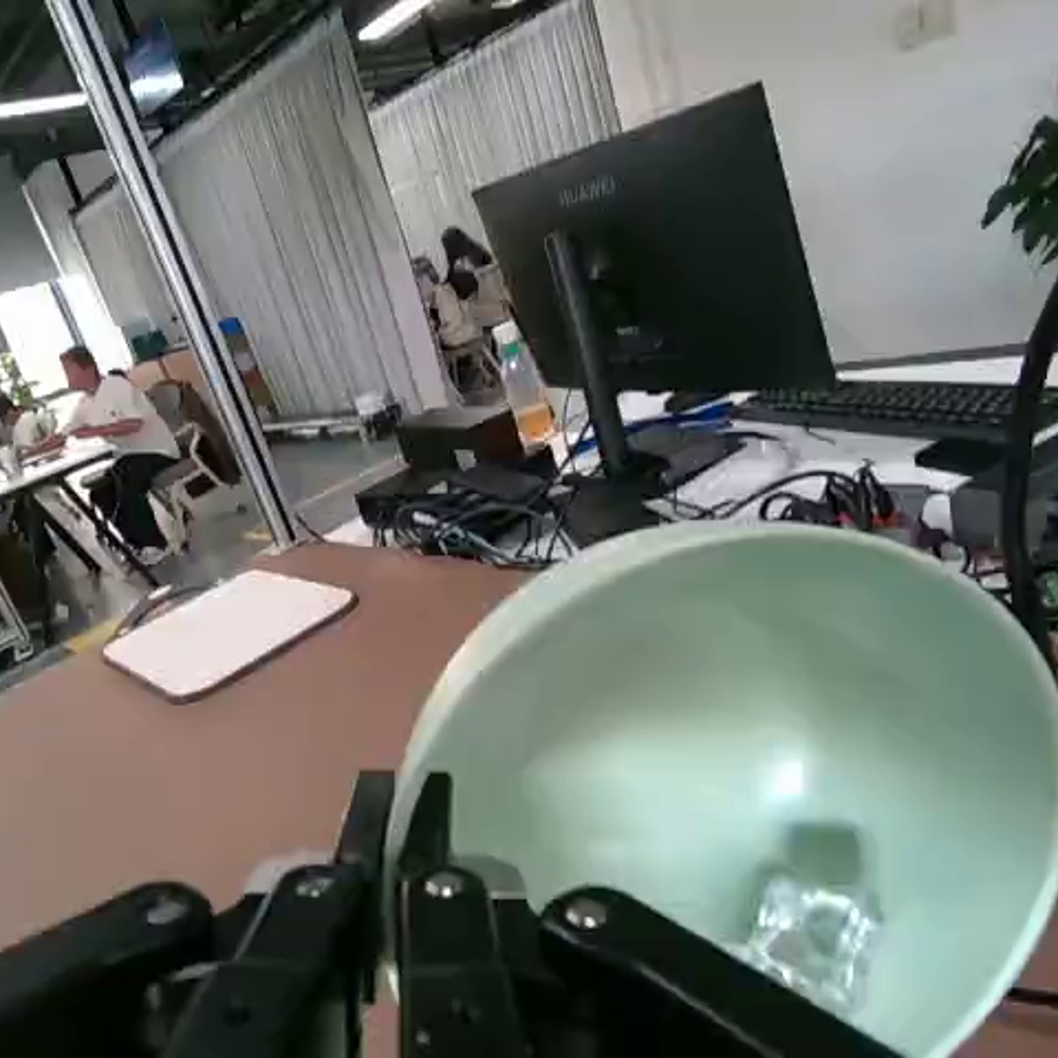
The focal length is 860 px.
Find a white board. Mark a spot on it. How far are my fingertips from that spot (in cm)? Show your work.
Where the fingertips would meet: pixel (406, 818), depth ~ 15.6 cm
White board: pixel (214, 638), depth ~ 103.1 cm
Ahead = object depth - fingertip depth = 103.1 - 15.6 = 87.5 cm
Right of the fingertips ~ -27.6 cm
Down from the fingertips ~ 6.6 cm
Total distance = sqrt(ahead**2 + right**2 + down**2) = sqrt(87.5**2 + (-27.6)**2 + 6.6**2) = 92.0 cm
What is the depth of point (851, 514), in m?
0.75
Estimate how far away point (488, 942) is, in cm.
9.6
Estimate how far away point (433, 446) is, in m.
1.25
